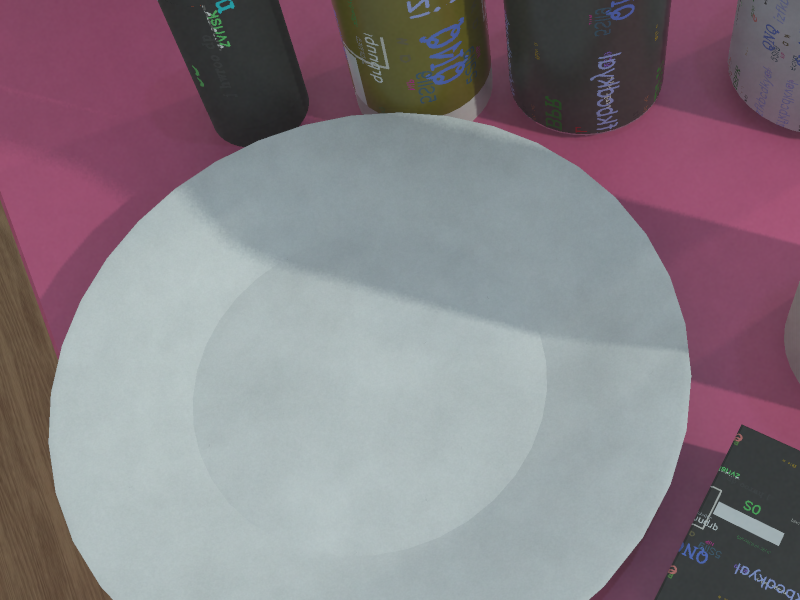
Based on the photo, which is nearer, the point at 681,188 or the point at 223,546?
the point at 223,546

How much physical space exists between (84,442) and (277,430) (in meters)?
0.08

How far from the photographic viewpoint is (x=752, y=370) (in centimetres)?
42.8

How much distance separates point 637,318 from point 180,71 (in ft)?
0.93

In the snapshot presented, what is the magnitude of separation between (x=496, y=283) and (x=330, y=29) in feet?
0.62

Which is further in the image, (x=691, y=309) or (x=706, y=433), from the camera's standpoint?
(x=691, y=309)

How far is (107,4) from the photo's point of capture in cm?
59.8

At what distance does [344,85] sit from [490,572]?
267mm

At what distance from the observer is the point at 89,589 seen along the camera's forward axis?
121.8cm

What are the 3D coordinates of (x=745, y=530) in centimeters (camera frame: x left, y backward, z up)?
(-12.0, -36.5, -8.0)

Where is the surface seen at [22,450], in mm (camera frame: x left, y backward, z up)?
(475, -1325, -190)

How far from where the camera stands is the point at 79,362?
1.481 ft

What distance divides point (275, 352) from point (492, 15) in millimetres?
220

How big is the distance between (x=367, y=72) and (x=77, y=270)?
167mm

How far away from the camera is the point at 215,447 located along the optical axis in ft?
1.44

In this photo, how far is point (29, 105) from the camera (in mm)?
565

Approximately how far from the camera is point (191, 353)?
46.3 cm

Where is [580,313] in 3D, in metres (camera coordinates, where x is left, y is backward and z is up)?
(-0.076, -0.442, -0.006)

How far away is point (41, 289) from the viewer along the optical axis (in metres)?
0.50

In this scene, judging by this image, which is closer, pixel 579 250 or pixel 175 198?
pixel 579 250

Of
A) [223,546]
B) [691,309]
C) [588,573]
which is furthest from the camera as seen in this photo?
[691,309]

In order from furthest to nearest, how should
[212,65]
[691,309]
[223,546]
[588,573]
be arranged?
[212,65] > [691,309] > [223,546] > [588,573]

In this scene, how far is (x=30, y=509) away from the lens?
128.1 centimetres
